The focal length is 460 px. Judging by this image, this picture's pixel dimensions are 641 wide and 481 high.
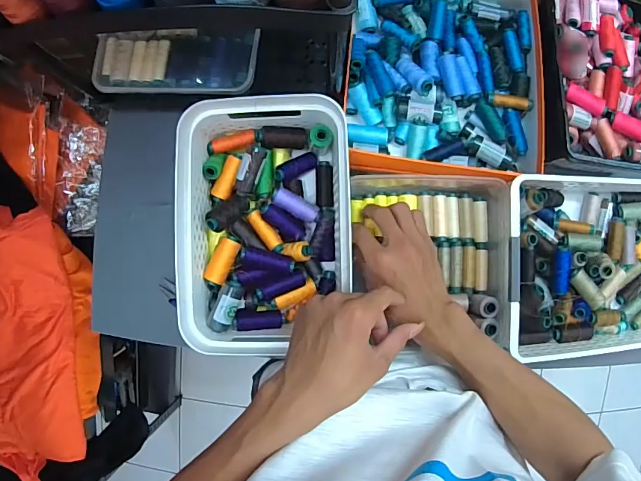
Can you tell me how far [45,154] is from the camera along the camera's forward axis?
63.9cm

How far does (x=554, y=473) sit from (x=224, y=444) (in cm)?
31.9

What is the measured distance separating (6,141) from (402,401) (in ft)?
2.24

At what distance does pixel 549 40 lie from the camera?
46.4 cm

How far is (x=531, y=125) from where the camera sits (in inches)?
20.25

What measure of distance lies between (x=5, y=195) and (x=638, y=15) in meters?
1.07

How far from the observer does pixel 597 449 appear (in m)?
0.35

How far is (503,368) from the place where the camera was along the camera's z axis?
1.399ft

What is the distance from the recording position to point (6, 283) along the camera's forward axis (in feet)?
2.06

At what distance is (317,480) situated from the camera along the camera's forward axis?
328mm

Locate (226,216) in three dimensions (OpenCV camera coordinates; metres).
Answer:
(-0.102, -0.026, 0.494)

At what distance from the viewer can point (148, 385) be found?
1.29 metres

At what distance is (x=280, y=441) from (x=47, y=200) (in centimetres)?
58.7

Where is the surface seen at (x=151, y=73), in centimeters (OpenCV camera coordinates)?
(-19.0, -18.7, 46.8)

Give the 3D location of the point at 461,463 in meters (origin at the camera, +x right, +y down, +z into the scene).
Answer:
(0.117, 0.186, 0.338)

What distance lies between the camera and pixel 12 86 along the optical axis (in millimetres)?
613
